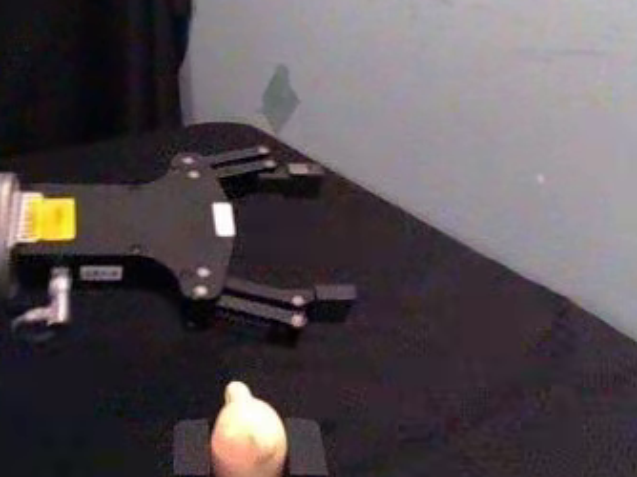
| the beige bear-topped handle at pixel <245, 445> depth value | 14.6cm |
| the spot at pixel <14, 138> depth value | 89.7cm |
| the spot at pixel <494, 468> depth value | 39.7cm |
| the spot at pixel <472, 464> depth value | 39.7cm |
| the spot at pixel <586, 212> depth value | 52.3cm |
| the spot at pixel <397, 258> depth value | 58.6cm |
